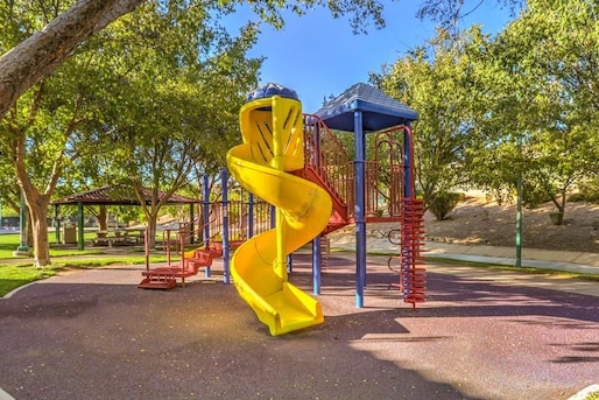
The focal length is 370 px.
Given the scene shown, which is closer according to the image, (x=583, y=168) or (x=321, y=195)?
(x=321, y=195)

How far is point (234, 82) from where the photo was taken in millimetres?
17735

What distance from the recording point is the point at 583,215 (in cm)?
2043

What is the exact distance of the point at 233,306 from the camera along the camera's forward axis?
779 centimetres

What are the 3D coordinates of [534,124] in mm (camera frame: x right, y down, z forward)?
(6701, -2150, 10691)

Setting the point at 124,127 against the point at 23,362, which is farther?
the point at 124,127

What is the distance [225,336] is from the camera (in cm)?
596

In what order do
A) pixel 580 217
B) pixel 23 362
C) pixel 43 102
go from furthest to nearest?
pixel 580 217 > pixel 43 102 > pixel 23 362

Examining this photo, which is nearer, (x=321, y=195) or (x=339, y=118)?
(x=321, y=195)

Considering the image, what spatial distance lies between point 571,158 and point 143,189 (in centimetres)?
2222

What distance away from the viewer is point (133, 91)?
39.2ft

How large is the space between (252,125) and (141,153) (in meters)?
13.5

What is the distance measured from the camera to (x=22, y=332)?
239 inches

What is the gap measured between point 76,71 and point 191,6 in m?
4.15

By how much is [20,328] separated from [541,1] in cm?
1359

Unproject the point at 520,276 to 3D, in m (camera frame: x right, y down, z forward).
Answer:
(7.03, 2.46, 11.77)

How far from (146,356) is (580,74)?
1212cm

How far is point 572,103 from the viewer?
1013cm

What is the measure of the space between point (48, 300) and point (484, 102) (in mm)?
13707

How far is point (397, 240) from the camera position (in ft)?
75.7

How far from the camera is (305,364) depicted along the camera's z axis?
481 cm

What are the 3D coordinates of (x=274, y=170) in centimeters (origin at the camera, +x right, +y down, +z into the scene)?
(-40, -46, 595)

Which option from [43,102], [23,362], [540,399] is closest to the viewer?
[540,399]
